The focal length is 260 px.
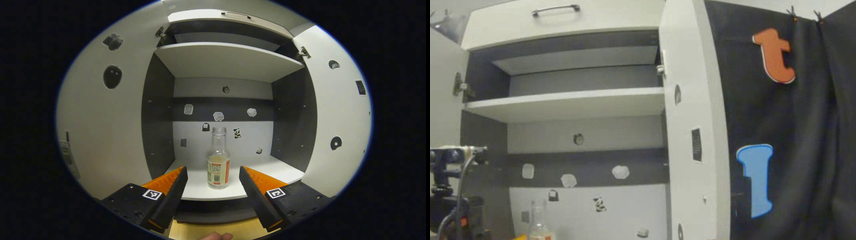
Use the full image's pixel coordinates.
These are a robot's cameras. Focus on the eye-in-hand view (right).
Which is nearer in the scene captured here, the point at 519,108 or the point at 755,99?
the point at 519,108

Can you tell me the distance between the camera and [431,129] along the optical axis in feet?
1.167

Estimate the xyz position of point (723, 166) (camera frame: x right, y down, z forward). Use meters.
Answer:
(0.074, 0.047, 0.221)

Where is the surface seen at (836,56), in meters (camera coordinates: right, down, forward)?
(0.874, -0.352, 0.878)

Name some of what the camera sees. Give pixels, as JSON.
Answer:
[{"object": "white cabinet", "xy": [571, 110]}]

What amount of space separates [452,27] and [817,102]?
5.065ft

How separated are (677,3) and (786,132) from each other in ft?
2.549

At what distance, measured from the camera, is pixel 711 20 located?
94.4 cm

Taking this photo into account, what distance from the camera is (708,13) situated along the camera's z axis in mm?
953

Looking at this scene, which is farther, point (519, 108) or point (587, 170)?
point (587, 170)

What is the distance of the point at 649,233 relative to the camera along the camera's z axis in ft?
2.362

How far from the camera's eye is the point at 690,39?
0.943 ft

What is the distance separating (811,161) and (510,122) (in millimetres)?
1089

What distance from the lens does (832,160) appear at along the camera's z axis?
0.841 m

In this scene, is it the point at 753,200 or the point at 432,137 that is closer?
the point at 432,137

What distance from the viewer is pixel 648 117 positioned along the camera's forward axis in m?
0.779

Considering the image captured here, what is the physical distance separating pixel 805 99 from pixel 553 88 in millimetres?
962

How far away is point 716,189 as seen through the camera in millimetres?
216
